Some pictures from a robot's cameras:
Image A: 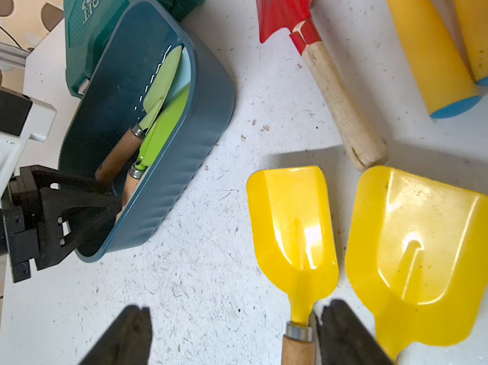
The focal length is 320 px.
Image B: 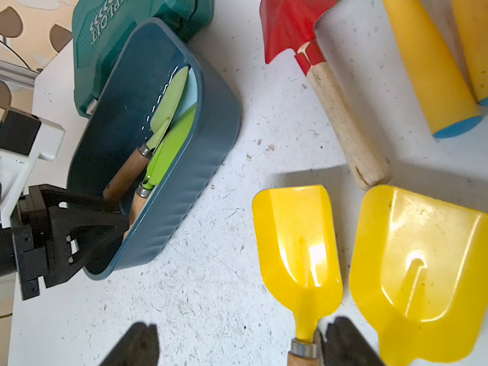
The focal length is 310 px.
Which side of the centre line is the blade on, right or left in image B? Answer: left
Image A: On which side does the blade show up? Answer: left
